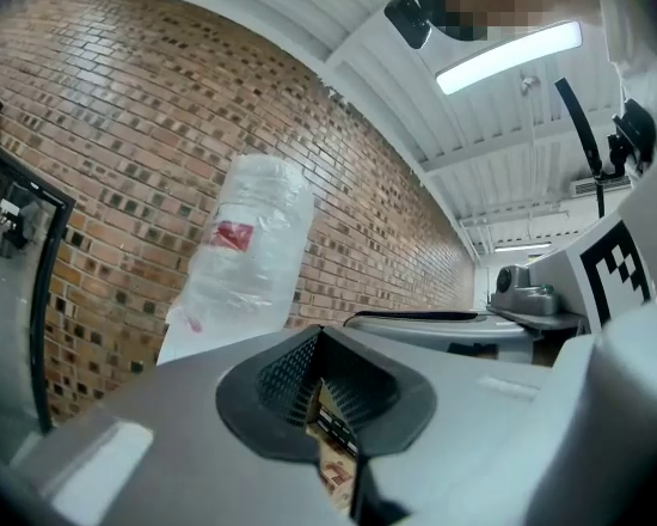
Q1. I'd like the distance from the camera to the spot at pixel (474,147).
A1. Around 147 cm

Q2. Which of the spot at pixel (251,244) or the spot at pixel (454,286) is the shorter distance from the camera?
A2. The spot at pixel (251,244)

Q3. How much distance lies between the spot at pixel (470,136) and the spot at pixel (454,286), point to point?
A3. Around 208 cm

